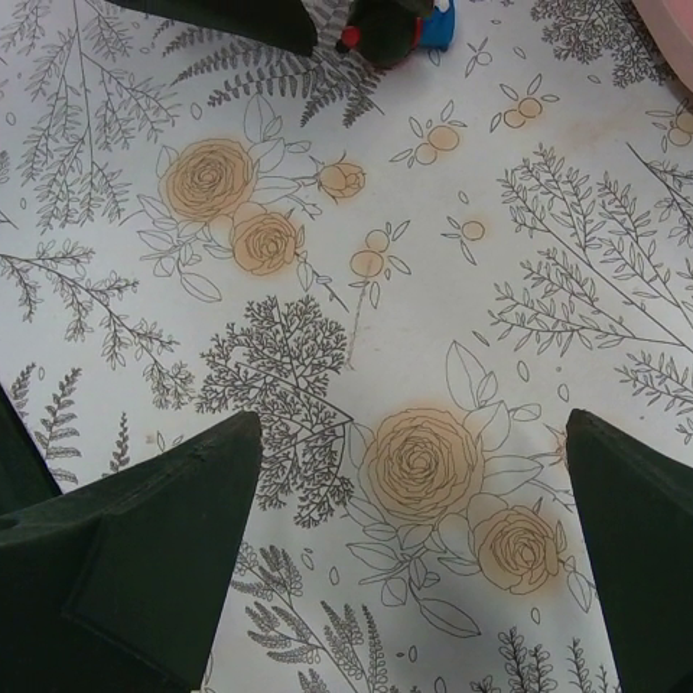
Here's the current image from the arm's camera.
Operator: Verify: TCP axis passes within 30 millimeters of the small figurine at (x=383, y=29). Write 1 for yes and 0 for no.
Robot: 0
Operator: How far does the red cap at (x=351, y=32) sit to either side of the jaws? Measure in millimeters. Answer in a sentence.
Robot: Centering the tool tip on the red cap at (x=351, y=32) calls for a sideways translation of 25 millimeters to the left.
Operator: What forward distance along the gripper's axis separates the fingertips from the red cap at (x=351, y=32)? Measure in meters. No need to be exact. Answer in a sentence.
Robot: The remaining forward travel before the fingers are even with the red cap at (x=351, y=32) is 0.15 meters.
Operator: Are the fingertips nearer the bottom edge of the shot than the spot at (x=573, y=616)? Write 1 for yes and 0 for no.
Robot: 0.
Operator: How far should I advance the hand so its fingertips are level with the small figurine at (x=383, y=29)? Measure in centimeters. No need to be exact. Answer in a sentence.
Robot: Looking down the gripper's axis, the fingertips are behind the small figurine at (x=383, y=29) by 15 centimeters.
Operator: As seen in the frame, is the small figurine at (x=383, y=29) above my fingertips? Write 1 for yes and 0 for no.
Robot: 1.
